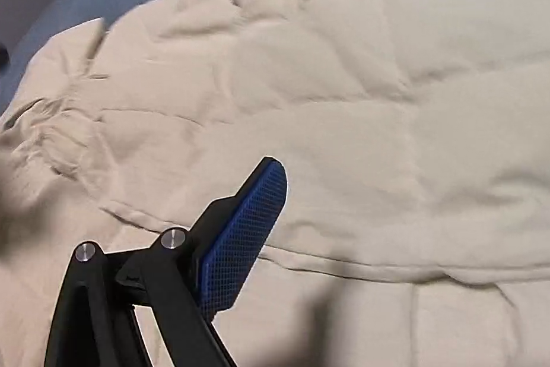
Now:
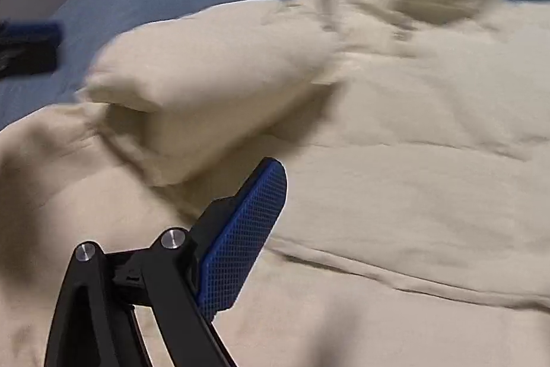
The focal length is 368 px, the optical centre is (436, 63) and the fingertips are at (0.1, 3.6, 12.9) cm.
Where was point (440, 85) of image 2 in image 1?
[332, 36]
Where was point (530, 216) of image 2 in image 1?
[432, 168]
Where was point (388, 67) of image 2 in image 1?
[282, 28]
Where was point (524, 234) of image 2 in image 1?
[427, 191]
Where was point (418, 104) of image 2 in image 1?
[309, 60]
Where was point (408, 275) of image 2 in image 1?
[297, 252]
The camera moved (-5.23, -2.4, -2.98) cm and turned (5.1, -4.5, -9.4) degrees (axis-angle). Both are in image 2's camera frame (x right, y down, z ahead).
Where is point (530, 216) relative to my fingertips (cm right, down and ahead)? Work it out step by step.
Same point in image 1: (432, 168)
Lens distortion: too large to triangulate
Estimated depth ≈ 19.7 cm
Right of the camera ≈ 5.5 cm
Down from the camera ≈ 8.9 cm
Offset = (right, down, depth) - fingertips = (5.5, 8.9, 19.7) - (0.1, 3.6, 12.9) = (5.4, 5.3, 6.8) cm
Would the fingertips close on that exact spot? no
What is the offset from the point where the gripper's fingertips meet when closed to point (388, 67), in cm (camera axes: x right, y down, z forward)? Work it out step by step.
Same point in image 1: (282, 28)
Lens distortion: too large to triangulate
Estimated depth ≈ 29.5 cm
Right of the camera = (x - centre x) * depth / focal length = (388 - 436) * 29.5 / 368 = -3.8 cm
Down from the camera = (y - centre y) * depth / focal length = (67 - 63) * 29.5 / 368 = 0.3 cm
Offset = (right, down, depth) - fingertips = (-3.8, 0.3, 29.5) - (0.1, 3.6, 12.9) = (-3.9, -3.3, 16.6) cm
Would the fingertips close on that exact spot? no
